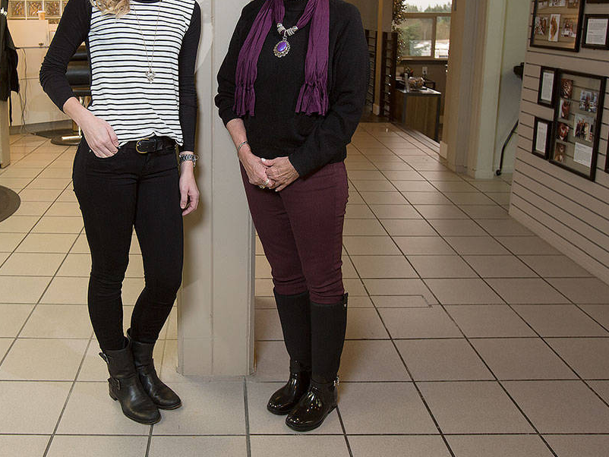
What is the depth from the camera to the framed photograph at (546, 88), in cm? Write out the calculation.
Edges: (548, 67), (544, 105)
Actual size across the view ≈ 23.0 cm
Size in pixels = sqrt((548 - 544)^2 + (105 - 67)^2) = 38 px
Focal length ≈ 660 px
Depth = focal length * actual size / size in pixels = 660 * 23.0 / 38 = 399.5 cm
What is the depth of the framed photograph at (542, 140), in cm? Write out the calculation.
Edges: (543, 119), (540, 157)
Actual size across the view ≈ 23.7 cm
Size in pixels = sqrt((543 - 540)^2 + (157 - 119)^2) = 38 px
Depth = focal length * actual size / size in pixels = 660 * 23.7 / 38 = 411.6 cm
